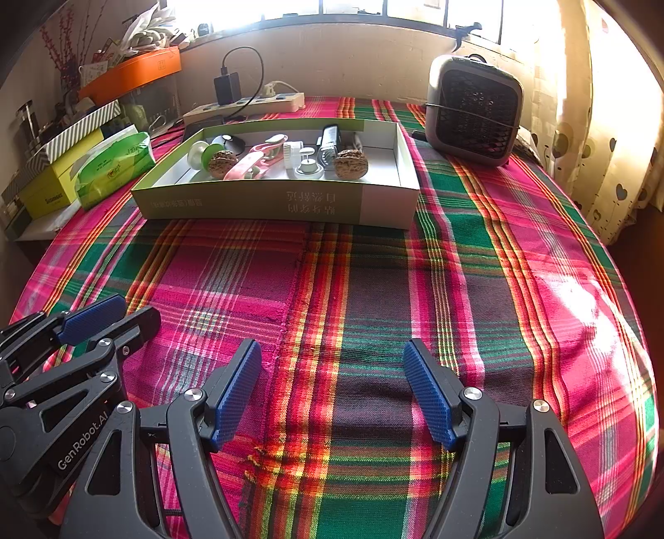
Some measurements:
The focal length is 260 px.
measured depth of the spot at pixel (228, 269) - 6in
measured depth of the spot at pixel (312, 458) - 4in
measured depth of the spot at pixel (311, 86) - 19in
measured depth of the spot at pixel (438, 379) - 3in
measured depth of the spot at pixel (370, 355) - 5in
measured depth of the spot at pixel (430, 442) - 4in
